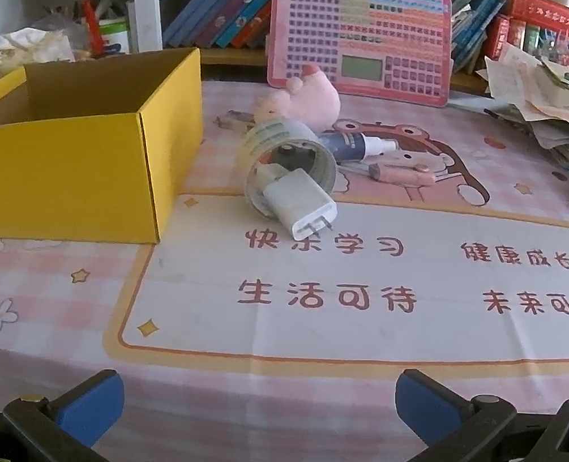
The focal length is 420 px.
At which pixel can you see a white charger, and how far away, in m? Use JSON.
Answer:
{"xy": [300, 208], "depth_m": 0.356}

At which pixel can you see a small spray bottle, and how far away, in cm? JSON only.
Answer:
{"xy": [354, 145], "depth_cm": 47.1}

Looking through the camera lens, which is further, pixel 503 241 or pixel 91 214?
pixel 503 241

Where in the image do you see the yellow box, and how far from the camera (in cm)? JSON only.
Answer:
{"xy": [57, 174], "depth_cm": 30.4}

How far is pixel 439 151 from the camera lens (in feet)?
1.787

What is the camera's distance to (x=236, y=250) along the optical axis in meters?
0.351

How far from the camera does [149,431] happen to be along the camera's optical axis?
0.261m

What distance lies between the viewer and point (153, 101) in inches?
12.00

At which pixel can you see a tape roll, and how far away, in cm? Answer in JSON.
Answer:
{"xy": [289, 162], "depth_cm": 41.9}

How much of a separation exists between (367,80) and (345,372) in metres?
0.565

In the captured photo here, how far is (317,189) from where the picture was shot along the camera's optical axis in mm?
363

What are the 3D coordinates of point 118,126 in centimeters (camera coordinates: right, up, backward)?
(-11.8, 7.8, -28.2)

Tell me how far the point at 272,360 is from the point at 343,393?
0.052m

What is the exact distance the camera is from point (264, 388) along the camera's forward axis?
9.78 inches

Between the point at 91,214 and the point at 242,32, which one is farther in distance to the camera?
the point at 242,32

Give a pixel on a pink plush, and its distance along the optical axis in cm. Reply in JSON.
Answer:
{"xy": [306, 100], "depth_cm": 49.0}

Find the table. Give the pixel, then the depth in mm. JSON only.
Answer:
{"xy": [329, 406], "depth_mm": 243}

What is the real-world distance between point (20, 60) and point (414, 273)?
2.105 ft

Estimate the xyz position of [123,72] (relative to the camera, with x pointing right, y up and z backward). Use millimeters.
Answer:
(-189, 195, -458)

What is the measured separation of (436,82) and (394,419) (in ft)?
2.030

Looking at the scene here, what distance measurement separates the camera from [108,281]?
31.1 cm

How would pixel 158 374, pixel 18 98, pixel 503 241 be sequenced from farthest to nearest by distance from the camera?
pixel 18 98
pixel 503 241
pixel 158 374

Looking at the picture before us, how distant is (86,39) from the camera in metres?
0.700
